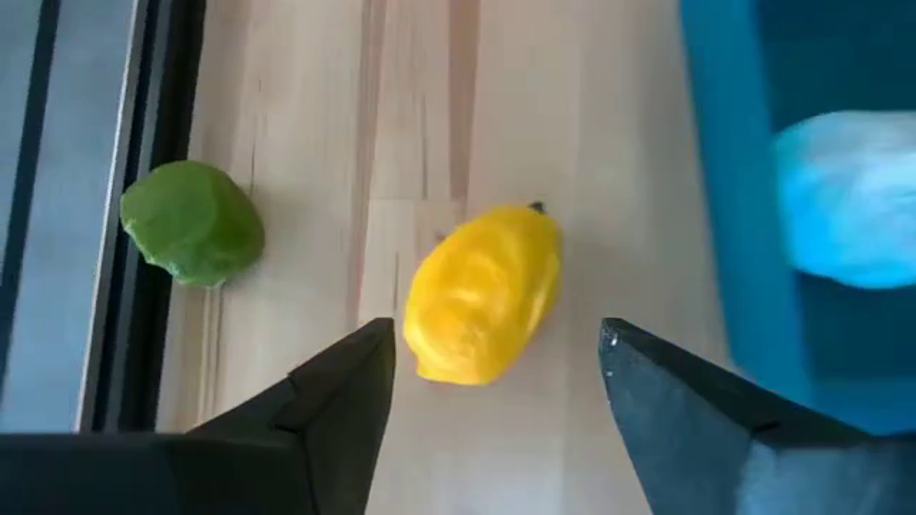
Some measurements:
Input: Pushing the green fruit seen at (189, 215) from its right side in the image, would it travel toward the edge or the middle of the photo?
Output: The edge
Input: After turning the printed photo 180 degrees, which side of the green fruit seen at (189, 215) is the yellow toy lemon on, right or left?
Output: Left
